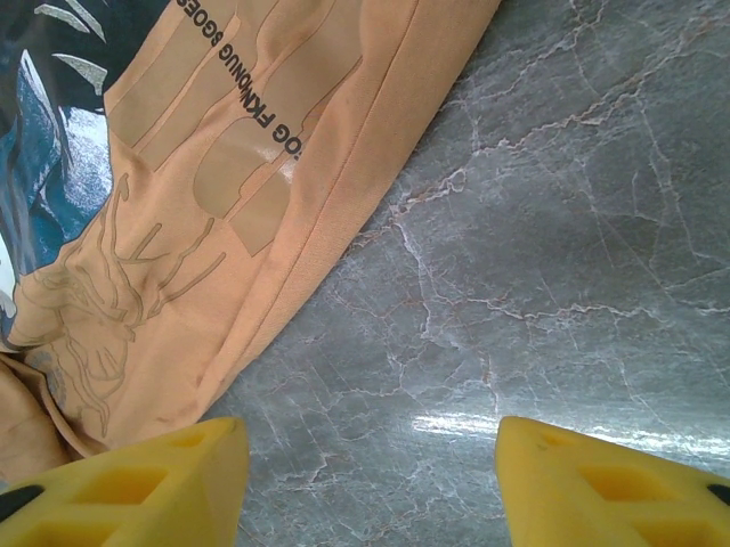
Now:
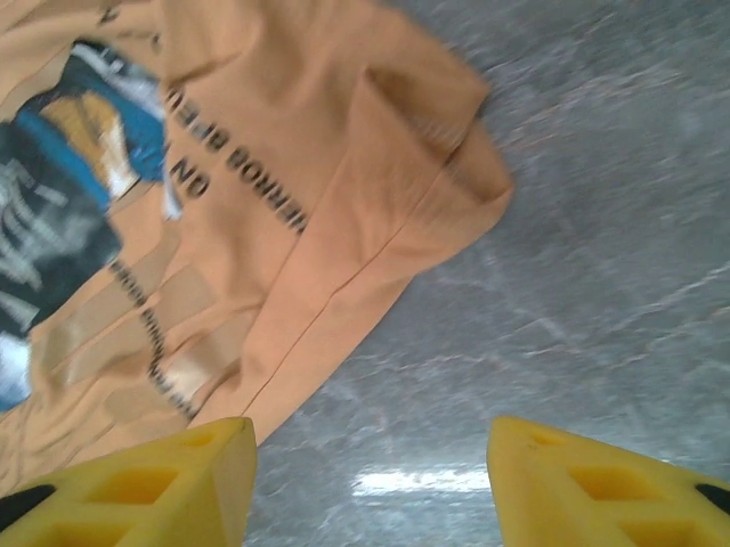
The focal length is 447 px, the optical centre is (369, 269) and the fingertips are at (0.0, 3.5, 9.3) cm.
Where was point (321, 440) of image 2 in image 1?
[415, 389]
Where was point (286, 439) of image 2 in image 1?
[377, 384]
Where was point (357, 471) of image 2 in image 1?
[457, 426]
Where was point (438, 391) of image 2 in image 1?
[568, 347]
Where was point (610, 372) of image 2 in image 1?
out of view
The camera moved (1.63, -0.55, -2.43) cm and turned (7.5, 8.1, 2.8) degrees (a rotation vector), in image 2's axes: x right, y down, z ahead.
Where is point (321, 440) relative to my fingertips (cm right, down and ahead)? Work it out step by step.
Same point in image 1: (415, 389)
Lens distortion: small
Corrected for the turn = (415, 389) rotated by (-7.5, -8.1, -2.8) degrees = (360, 453)
Shift in x = 360 - 321 = 39 px
Pixels from centre = 360 - 369 = -9 px
Depth = (focal length × move right - pixels from centre × move ahead) / shift = (447 × 1.63 - (-9) × (-2.43)) / 39 = (728.61 - 21.87) / 39 = 706.74 / 39 = 18.1 cm
Right of the camera = (x - centre x) × depth / focal length = (321 - 369) × 18.1 / 447 = -1.9 cm
Down from the camera = (y - centre y) × depth / focal length = (440 - 269) × 18.1 / 447 = 6.9 cm
From the fingertips = (right, down, depth) - fingertips = (-1.9, 6.9, 18.1) - (0.0, 3.5, 9.3) = (-1.9, 3.4, 8.8) cm
Would closing now pinch that exact spot? no
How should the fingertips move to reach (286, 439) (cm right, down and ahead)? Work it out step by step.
Same point in image 1: (377, 384)
Lens distortion: small
Corrected for the turn = (377, 384) rotated by (-7.5, -8.1, -2.8) degrees = (320, 451)
Shift in x = 320 - 286 = 34 px
Pixels from centre = 320 - 369 = -49 px
Depth = (focal length × move right - pixels from centre × move ahead) / shift = (447 × 1.63 - (-49) × (-2.43)) / 34 = (728.61 - 119.07) / 34 = 609.54 / 34 = 17.9 cm
Right of the camera = (x - centre x) × depth / focal length = (286 - 369) × 17.9 / 447 = -3.3 cm
Down from the camera = (y - centre y) × depth / focal length = (439 - 269) × 17.9 / 447 = 6.8 cm
From the fingertips = (right, down, depth) - fingertips = (-3.3, 6.8, 17.9) - (0.0, 3.5, 9.3) = (-3.3, 3.3, 8.6) cm
Would closing now pinch that exact spot? no
